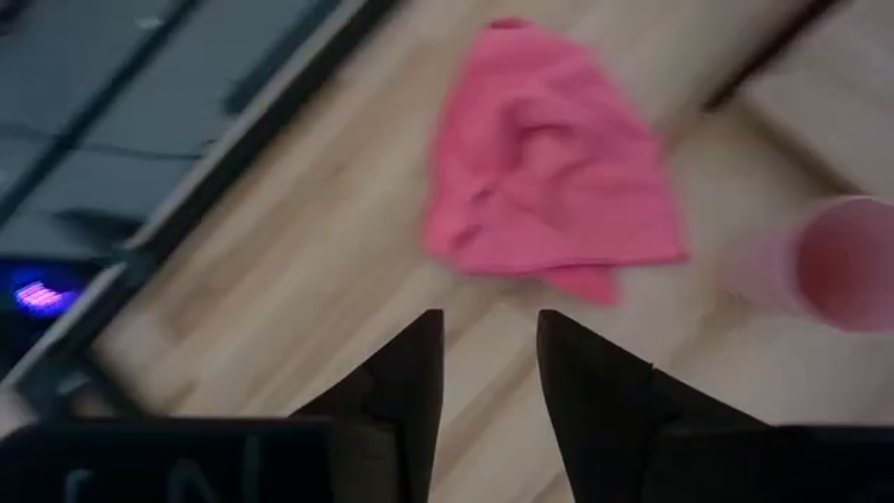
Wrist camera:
- To back off from the pink cup, should the gripper slide right or left?
(a) left (b) right
- (a) left
- If the robot picked up the pink cloth at (x=551, y=210), would it need to carry it left or right to reach the pink cup?
(a) right (b) left
- (a) right
